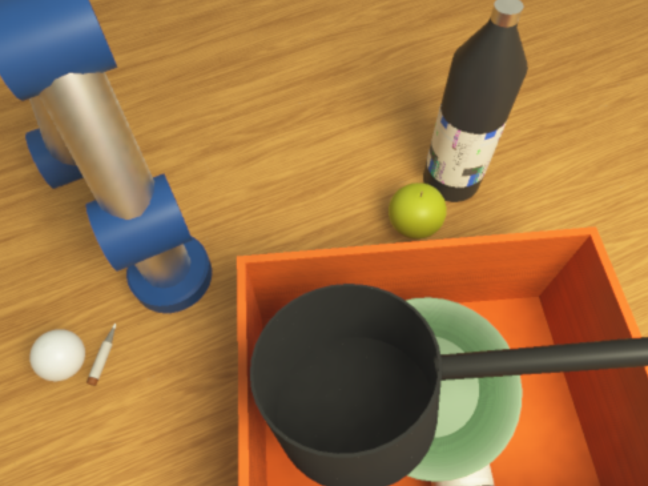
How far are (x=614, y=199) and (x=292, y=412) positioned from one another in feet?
1.968

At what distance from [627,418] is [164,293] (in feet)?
1.843

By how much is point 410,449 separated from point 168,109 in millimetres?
729

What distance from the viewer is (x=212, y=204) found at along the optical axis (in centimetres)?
83.0

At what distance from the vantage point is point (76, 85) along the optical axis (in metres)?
0.490

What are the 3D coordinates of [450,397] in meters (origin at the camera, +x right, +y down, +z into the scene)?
(0.139, 0.171, 0.596)

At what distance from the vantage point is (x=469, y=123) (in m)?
0.679

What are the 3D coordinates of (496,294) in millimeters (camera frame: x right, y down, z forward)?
(232, 70, 727)

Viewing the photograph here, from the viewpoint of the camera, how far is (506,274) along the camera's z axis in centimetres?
67.4

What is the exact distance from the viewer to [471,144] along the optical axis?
0.710 m

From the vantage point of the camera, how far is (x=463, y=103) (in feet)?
2.159

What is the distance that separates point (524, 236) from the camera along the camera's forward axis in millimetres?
599

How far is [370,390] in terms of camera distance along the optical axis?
54.6cm

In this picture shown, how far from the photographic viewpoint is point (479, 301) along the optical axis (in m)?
0.741

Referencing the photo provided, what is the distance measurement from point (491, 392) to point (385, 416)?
0.460ft

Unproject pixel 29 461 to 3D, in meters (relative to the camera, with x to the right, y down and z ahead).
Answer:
(-0.368, 0.274, 0.639)
